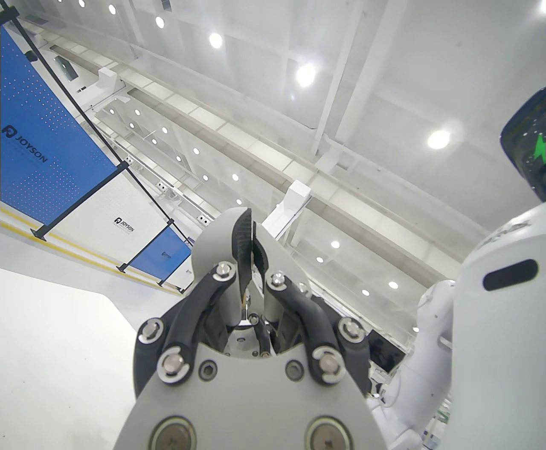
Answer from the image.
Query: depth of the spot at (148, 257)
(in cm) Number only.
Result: 360.5
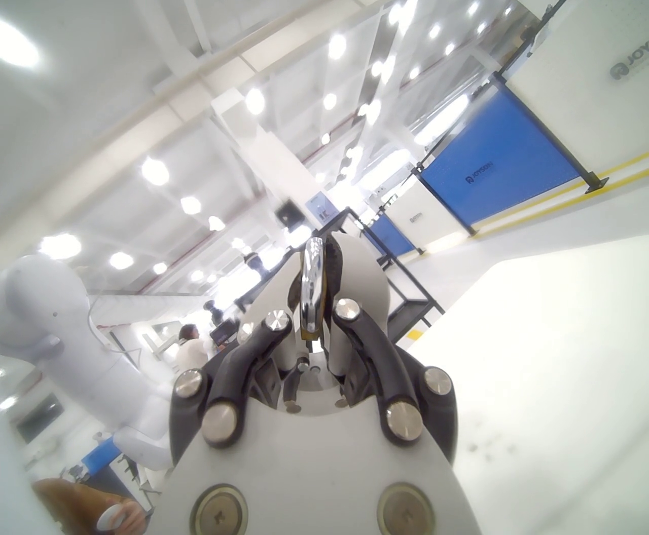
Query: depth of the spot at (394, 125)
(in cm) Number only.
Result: 445.6
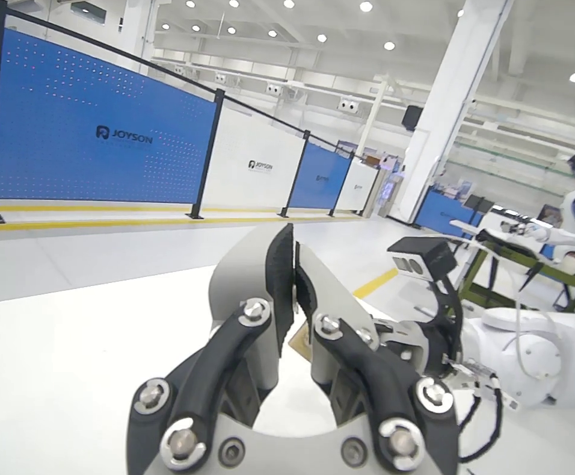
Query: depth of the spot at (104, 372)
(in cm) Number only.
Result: 34.7
